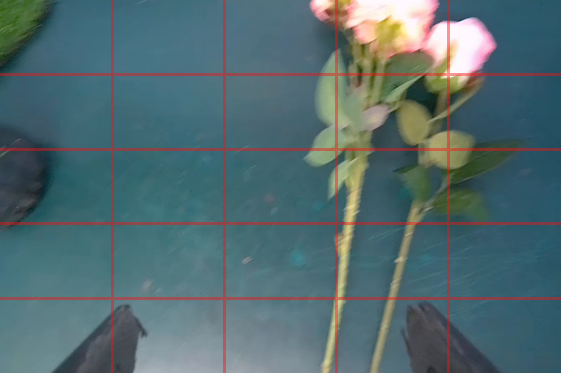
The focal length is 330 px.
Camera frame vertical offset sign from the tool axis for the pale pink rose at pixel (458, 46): up
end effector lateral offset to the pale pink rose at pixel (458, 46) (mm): right by 166
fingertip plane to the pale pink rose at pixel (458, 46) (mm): 233
